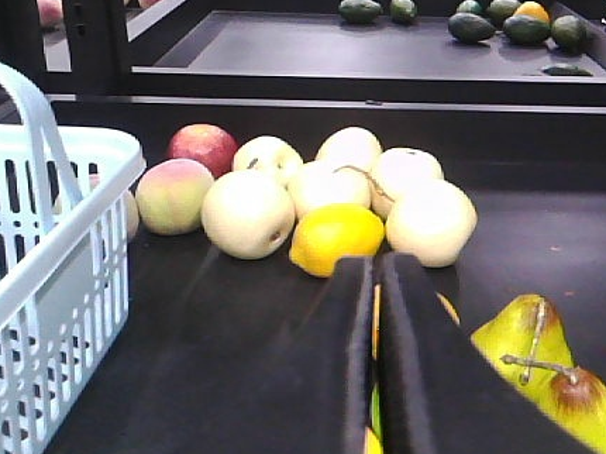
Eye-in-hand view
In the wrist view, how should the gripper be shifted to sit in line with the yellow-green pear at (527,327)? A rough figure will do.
right by 101 mm / down by 204 mm

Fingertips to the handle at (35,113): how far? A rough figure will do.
324 mm

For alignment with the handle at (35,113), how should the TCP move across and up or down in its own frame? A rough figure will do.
left by 182 mm / down by 56 mm

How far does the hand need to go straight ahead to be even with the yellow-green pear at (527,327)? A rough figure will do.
269 mm

